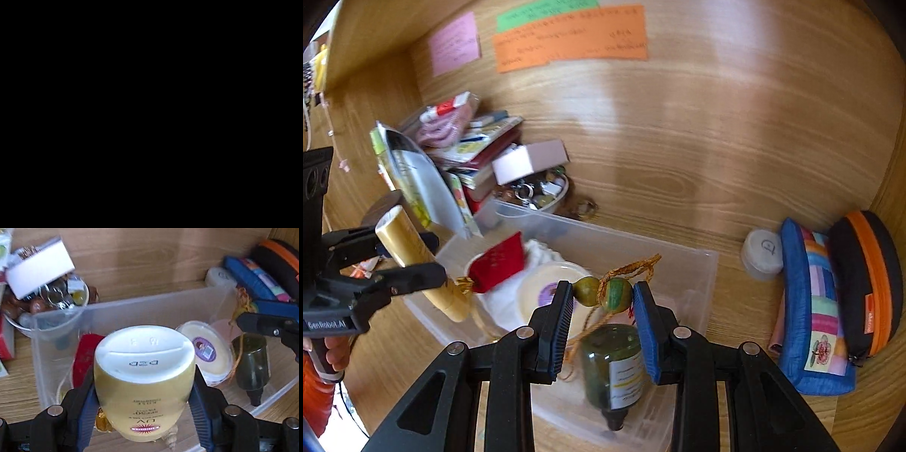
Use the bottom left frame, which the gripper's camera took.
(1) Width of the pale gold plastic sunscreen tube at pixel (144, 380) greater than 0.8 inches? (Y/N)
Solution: Y.
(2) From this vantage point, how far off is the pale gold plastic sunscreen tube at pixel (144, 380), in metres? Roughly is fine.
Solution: Around 0.09 metres.
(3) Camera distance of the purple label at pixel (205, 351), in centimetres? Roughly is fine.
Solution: Around 19 centimetres.
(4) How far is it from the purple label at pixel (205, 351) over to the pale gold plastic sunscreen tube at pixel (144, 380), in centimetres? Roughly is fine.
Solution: Around 12 centimetres.
